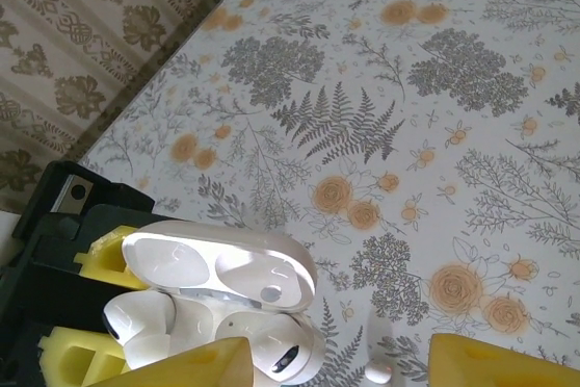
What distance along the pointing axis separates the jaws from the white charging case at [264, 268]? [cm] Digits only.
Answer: 2.2
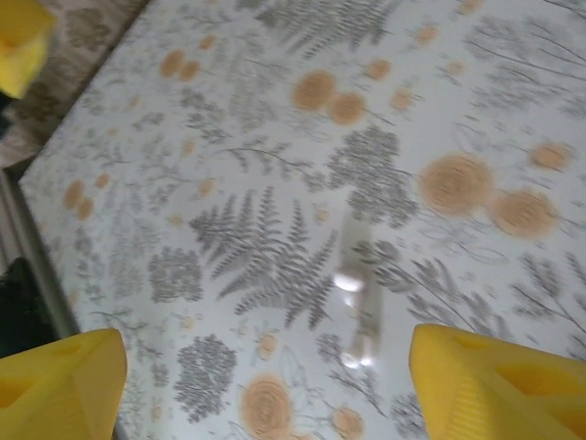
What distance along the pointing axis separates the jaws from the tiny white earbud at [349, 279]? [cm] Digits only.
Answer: 14.0
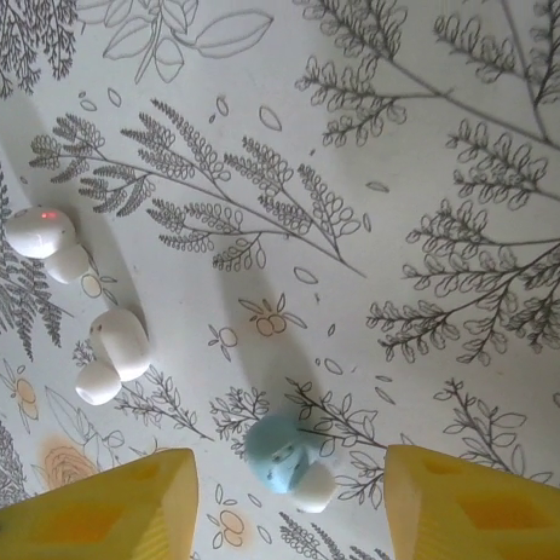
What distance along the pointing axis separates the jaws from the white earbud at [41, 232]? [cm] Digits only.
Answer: 6.1
